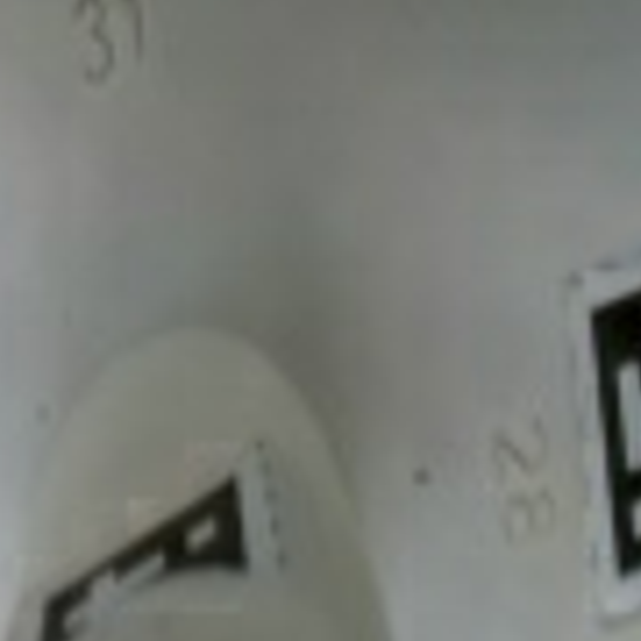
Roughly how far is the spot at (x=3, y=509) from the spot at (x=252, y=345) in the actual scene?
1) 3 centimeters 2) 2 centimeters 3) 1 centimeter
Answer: 1
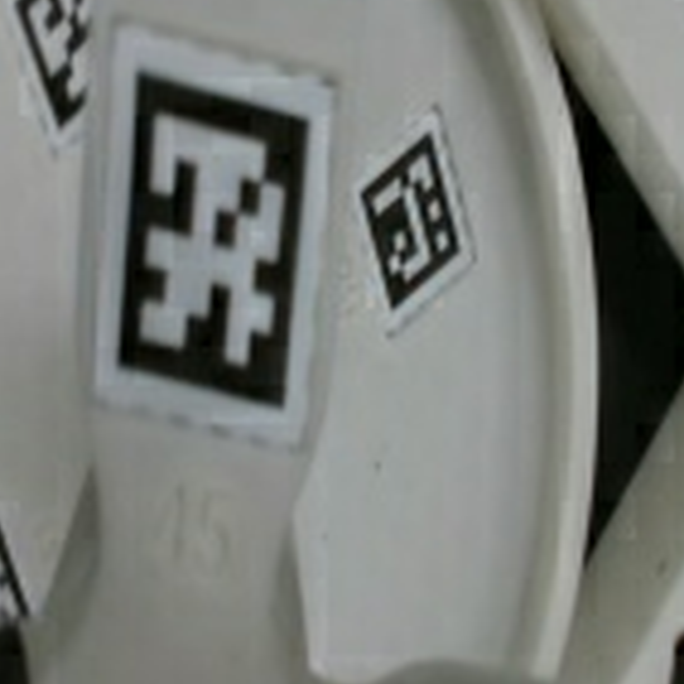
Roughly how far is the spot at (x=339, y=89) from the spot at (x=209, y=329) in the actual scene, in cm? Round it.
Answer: 2 centimeters
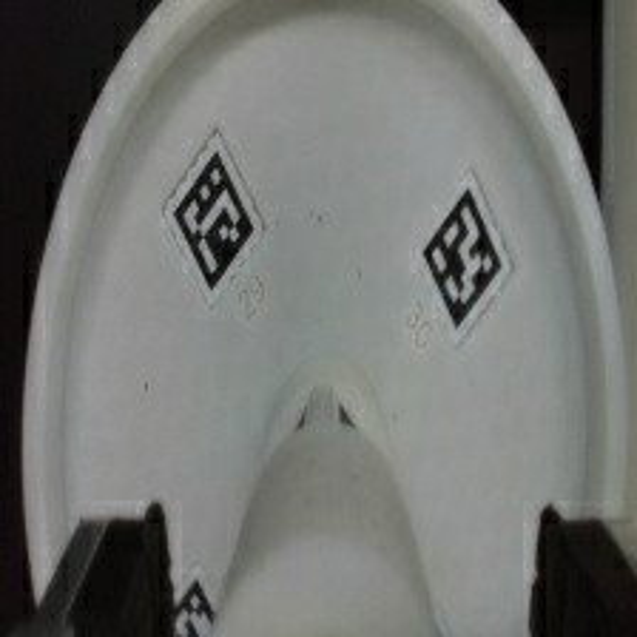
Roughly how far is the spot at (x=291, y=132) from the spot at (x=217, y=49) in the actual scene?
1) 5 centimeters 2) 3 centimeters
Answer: 2
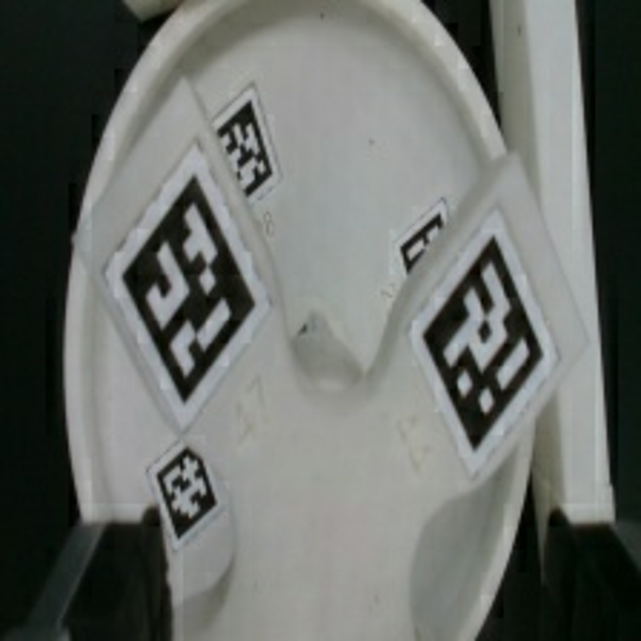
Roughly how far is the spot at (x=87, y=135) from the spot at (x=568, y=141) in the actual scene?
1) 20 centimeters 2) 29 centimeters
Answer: 1
